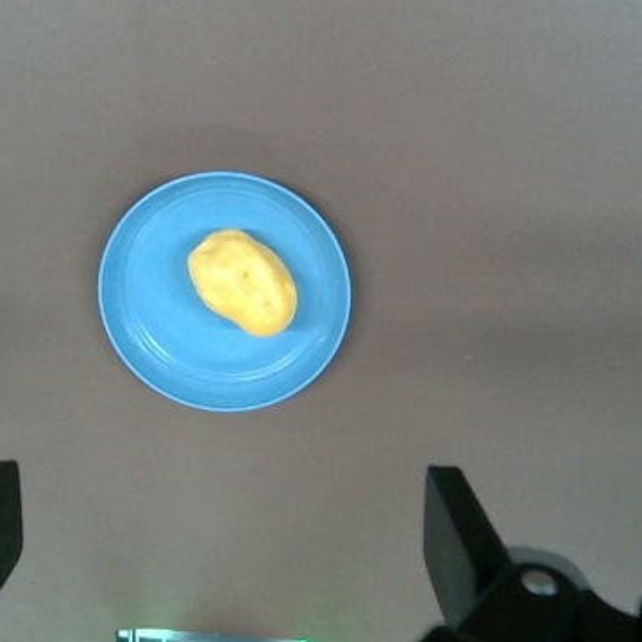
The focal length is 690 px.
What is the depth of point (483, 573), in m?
0.113
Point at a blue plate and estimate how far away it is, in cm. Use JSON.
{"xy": [181, 347], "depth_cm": 57.1}
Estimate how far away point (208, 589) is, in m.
0.635
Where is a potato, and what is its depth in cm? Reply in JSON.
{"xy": [240, 276], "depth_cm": 50.1}
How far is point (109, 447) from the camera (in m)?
0.604
